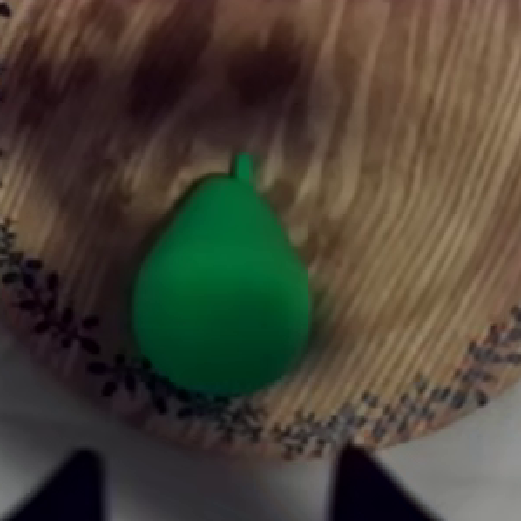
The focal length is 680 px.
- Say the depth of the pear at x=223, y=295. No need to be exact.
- The distance from the camera to the pear at x=223, y=295 is 22 cm.
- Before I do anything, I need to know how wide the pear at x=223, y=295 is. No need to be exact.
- The pear at x=223, y=295 measures 6 cm across.
